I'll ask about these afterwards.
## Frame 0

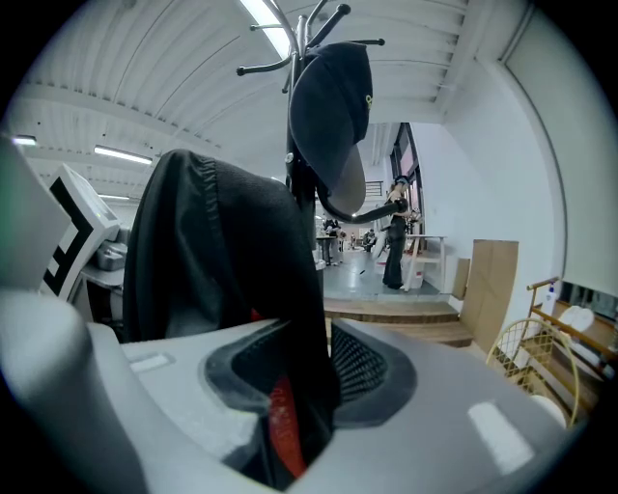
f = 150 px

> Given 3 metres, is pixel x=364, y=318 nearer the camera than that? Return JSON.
{"estimate": true}
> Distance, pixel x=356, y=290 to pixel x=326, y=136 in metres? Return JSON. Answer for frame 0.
{"estimate_m": 2.12}
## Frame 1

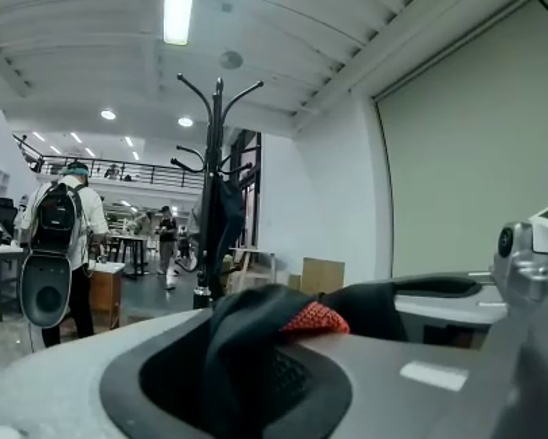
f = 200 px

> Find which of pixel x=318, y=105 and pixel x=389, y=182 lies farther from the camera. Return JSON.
{"estimate": "pixel x=318, y=105"}
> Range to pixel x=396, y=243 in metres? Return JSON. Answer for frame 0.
{"estimate_m": 1.90}
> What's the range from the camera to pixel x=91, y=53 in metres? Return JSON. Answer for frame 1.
{"estimate_m": 1.16}
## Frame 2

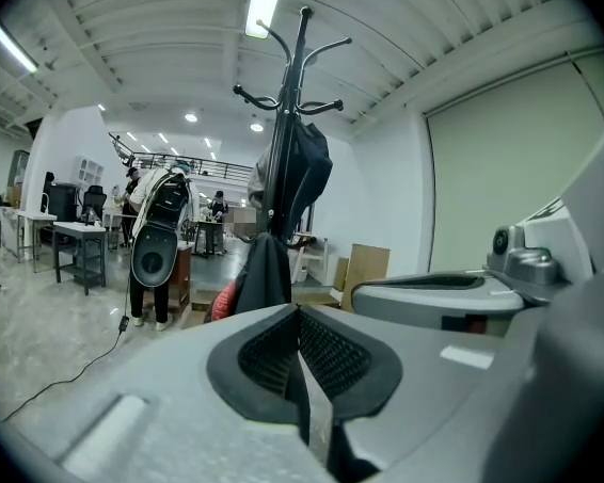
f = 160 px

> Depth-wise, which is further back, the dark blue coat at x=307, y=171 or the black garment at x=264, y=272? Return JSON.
{"estimate": "dark blue coat"}
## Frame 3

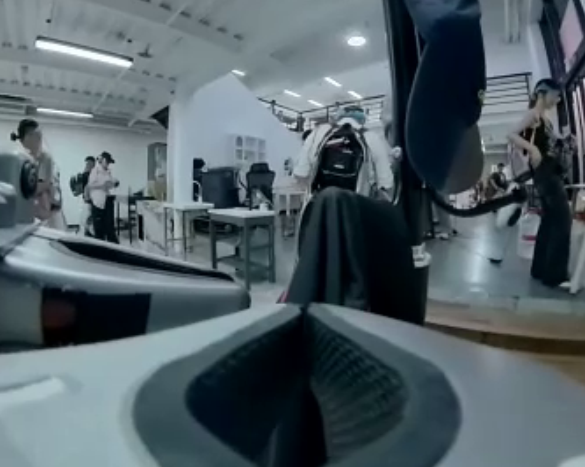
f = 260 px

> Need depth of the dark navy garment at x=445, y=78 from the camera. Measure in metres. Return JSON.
{"estimate_m": 0.19}
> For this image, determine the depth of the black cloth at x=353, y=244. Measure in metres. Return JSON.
{"estimate_m": 0.21}
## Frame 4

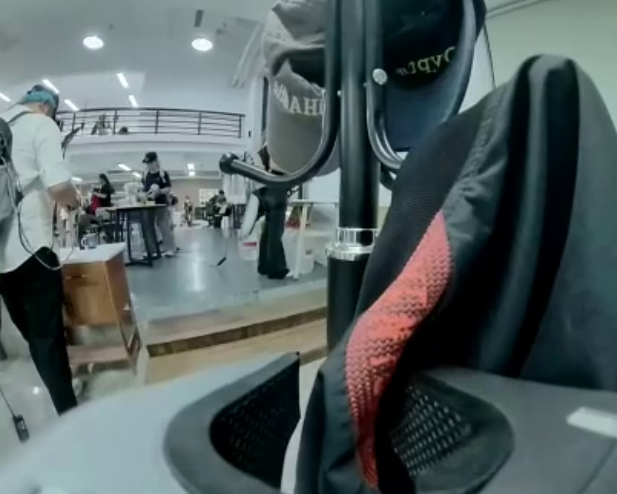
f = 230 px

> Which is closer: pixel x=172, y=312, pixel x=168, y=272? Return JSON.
{"estimate": "pixel x=172, y=312"}
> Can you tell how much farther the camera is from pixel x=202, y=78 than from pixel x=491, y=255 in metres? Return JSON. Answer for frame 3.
{"estimate_m": 0.90}
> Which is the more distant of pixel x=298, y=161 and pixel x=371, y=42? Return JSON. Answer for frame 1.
{"estimate": "pixel x=298, y=161"}
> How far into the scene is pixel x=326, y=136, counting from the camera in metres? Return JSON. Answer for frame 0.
{"estimate_m": 0.11}
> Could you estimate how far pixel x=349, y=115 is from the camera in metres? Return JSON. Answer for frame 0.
{"estimate_m": 0.11}
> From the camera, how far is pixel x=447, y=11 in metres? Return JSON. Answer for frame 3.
{"estimate_m": 0.17}
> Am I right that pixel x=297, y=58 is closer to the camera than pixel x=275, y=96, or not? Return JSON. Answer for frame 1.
{"estimate": true}
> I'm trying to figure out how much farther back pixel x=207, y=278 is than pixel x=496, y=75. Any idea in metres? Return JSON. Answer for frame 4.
{"estimate_m": 1.26}
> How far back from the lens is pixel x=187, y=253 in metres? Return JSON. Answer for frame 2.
{"estimate_m": 1.54}
